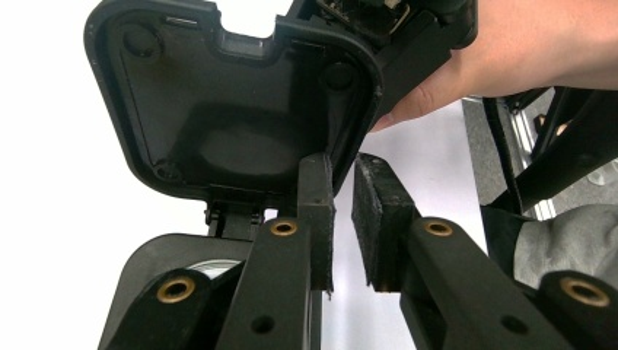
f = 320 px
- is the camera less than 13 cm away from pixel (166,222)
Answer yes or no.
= No
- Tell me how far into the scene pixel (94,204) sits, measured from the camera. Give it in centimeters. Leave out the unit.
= 19.7
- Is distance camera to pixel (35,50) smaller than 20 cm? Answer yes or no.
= No
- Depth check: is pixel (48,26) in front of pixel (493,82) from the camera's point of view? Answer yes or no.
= No
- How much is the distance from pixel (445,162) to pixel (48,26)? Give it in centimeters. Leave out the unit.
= 33.6
